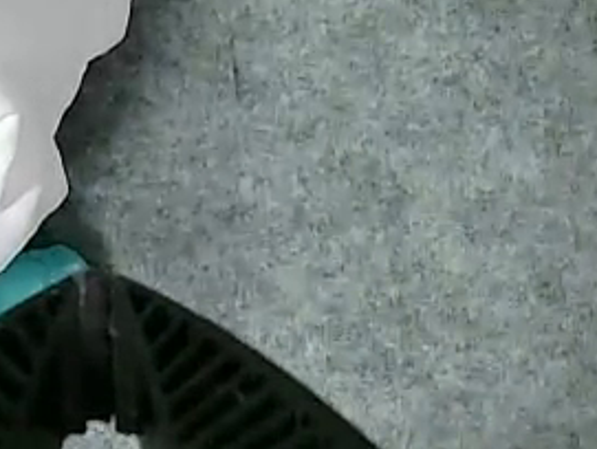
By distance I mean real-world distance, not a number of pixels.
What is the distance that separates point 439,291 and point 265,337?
1.96 inches

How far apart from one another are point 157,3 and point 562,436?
163 mm

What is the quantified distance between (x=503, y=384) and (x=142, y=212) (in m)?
0.11

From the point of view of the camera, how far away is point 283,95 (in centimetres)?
28.1

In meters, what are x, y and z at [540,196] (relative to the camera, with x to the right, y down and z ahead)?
(0.065, -0.008, 0.285)

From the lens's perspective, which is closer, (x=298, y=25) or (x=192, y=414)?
(x=192, y=414)

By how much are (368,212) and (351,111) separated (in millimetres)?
29

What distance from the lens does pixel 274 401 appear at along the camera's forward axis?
0.356 feet

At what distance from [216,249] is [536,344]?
0.296 ft

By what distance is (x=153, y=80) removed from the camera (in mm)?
280

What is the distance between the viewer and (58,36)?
218 millimetres

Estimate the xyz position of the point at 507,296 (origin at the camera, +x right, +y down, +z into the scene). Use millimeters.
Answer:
(56, 19, 288)

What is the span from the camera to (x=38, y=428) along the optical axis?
11.1 cm

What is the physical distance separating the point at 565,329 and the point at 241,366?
192 mm

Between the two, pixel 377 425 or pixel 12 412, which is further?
pixel 377 425

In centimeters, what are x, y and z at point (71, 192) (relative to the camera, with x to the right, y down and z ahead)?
(-6.5, -0.9, 28.3)

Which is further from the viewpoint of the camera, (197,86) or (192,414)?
(197,86)

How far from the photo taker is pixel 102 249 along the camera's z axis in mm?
286

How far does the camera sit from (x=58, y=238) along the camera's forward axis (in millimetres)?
285

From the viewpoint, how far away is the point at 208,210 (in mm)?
285

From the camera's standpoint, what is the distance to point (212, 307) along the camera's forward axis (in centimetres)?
28.8
